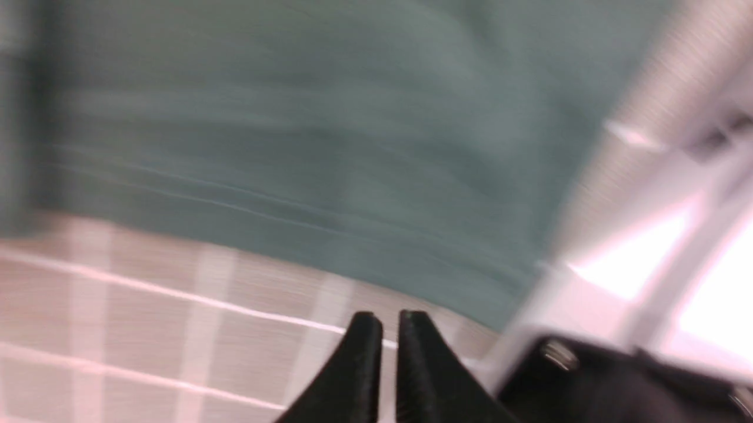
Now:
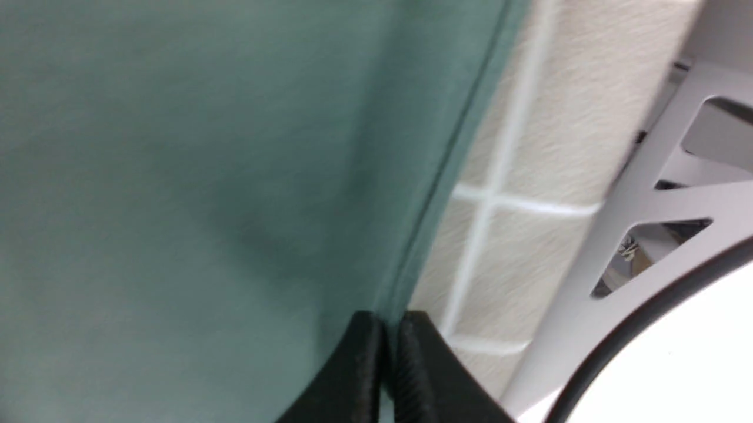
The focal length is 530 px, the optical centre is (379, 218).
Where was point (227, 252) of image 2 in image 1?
out of view
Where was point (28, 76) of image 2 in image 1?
out of view
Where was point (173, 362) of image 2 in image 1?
[292, 116]
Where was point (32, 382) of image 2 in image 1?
[138, 123]
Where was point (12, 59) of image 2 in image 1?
out of view
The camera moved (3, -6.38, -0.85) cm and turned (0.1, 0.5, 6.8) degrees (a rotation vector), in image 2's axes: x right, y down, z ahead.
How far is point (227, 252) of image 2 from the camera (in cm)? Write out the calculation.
In image 1: out of view, so can't triangulate
Estimated depth ≈ 12.8 cm
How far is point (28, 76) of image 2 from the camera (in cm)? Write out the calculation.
In image 1: out of view, so can't triangulate
Estimated depth ≈ 10.3 cm
